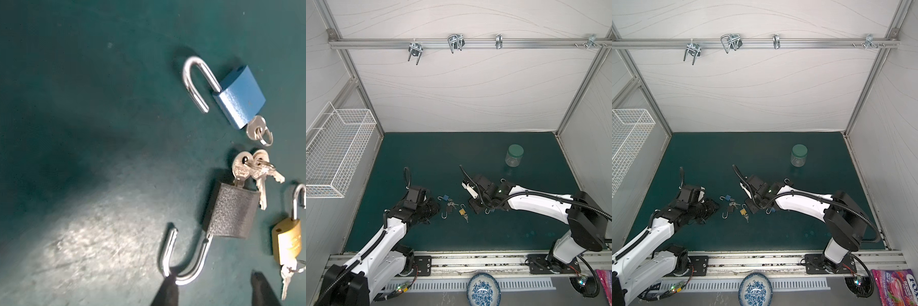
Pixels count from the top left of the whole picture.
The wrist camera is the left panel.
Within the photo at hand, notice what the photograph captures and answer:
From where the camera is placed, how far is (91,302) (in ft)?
0.466

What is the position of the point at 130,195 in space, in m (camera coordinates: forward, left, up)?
(0.138, 0.009, -0.019)

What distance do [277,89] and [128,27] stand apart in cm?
10.1

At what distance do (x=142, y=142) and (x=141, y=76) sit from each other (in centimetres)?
3.0

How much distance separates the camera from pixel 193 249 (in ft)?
0.524

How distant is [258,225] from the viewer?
0.179m

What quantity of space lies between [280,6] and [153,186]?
0.126 meters

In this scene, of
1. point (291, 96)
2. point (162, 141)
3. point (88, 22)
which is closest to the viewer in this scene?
point (88, 22)

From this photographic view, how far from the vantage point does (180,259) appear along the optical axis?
0.518 feet

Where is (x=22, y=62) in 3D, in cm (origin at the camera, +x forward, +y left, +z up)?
(11.1, 4.6, 3.2)

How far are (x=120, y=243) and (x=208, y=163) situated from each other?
60mm

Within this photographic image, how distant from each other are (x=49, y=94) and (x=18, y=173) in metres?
0.031

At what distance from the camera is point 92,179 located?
0.130 meters

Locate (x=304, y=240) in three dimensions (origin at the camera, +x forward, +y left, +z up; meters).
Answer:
(0.203, -0.124, -0.068)

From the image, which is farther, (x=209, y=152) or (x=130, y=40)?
(x=209, y=152)

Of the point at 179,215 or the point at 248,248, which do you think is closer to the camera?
the point at 179,215

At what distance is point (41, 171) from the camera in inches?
4.79

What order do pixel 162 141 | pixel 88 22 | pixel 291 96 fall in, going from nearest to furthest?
1. pixel 88 22
2. pixel 162 141
3. pixel 291 96

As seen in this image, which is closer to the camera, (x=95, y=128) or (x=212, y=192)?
(x=95, y=128)

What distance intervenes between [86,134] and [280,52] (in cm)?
12.5

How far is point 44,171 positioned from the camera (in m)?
0.122

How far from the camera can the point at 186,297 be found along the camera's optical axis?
165mm

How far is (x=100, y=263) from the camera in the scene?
0.458 ft
